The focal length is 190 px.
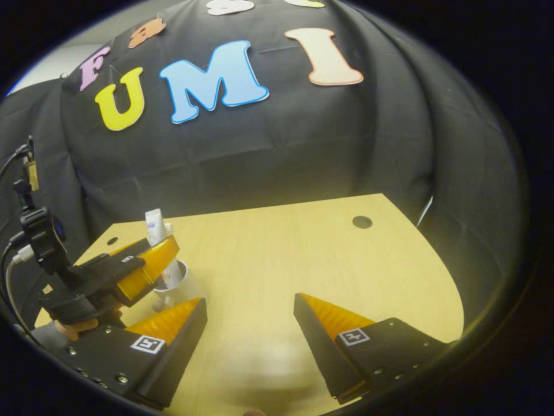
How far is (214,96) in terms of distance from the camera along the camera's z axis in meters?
0.487

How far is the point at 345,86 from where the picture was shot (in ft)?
1.388

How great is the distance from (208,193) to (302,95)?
510 mm

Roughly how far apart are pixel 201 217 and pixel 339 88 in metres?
0.657

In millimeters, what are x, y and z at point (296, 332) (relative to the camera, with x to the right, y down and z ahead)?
(40, 210, 222)

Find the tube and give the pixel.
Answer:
(156, 228)

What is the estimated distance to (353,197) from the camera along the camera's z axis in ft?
1.898

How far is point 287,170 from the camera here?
586 mm

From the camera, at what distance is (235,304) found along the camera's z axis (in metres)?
0.282

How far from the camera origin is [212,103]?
19.68 inches

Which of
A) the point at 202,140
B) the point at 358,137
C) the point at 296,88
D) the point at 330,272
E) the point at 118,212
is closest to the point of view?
the point at 330,272

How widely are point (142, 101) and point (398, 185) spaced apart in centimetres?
103.1

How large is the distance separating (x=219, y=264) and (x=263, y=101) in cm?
53.0

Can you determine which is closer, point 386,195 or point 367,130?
point 367,130

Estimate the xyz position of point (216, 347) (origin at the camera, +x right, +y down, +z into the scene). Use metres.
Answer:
(-0.080, 0.244, 0.197)

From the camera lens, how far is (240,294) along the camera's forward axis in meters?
0.301

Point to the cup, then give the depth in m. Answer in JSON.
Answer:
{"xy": [180, 286], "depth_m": 0.220}

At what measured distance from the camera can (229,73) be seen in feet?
1.431

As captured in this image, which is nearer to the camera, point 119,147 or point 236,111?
point 236,111
